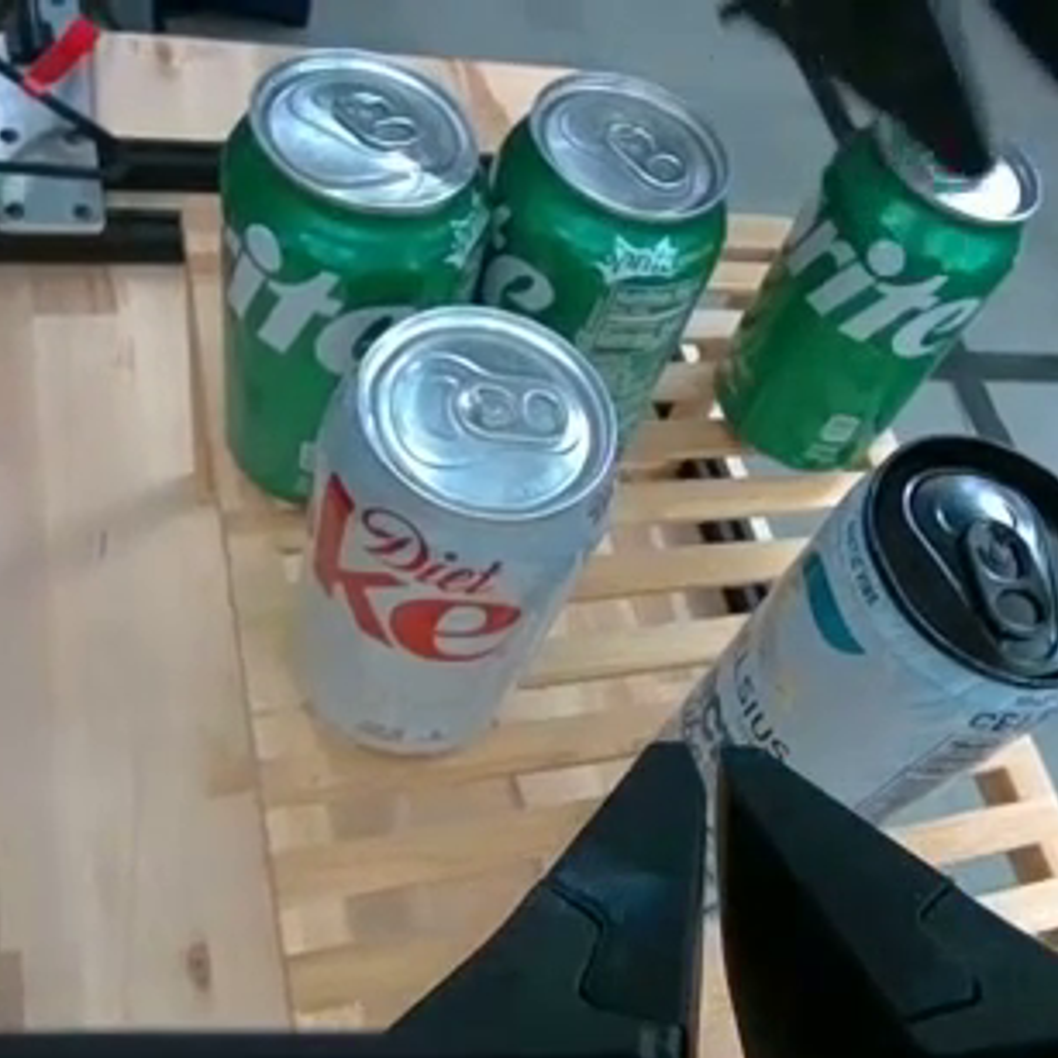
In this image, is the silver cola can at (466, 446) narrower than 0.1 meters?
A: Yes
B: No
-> A: Yes
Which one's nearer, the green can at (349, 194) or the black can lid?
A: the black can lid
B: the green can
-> A: the black can lid
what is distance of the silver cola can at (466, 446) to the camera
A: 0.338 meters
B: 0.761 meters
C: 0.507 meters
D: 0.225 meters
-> D: 0.225 meters
